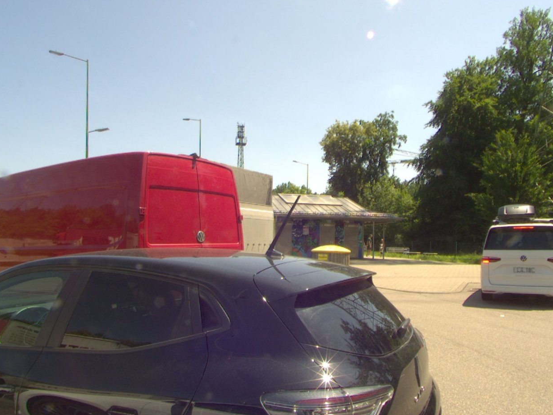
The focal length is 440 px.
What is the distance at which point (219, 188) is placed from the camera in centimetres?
591

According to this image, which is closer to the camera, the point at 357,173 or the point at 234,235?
the point at 234,235

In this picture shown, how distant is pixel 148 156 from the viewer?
16.7 feet

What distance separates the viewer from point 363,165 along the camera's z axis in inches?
2618

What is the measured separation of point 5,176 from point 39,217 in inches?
60.7

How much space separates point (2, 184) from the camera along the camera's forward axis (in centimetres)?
706

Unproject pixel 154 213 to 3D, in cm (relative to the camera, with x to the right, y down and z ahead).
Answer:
(-140, 7, 502)

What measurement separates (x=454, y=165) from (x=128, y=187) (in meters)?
49.7

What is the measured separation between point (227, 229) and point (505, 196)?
100 feet

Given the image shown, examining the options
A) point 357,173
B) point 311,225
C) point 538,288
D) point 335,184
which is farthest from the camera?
point 357,173

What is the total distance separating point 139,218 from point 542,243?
8.98 meters

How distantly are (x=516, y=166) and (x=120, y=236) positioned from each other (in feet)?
109

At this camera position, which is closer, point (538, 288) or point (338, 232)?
point (538, 288)

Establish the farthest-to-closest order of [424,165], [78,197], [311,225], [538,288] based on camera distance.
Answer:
[424,165] → [311,225] → [538,288] → [78,197]

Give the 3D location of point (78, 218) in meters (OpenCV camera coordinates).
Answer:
(-2.49, 0.13, 5.51)

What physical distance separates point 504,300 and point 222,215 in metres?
8.71

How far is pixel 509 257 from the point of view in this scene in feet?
33.1

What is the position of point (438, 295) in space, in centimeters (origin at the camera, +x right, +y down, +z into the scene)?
(453, 237, 1216)

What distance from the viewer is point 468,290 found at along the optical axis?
1341 centimetres

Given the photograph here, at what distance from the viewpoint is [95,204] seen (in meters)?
5.37

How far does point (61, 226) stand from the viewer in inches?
226

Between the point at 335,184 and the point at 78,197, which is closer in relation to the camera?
the point at 78,197

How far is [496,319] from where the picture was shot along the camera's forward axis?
8.37m
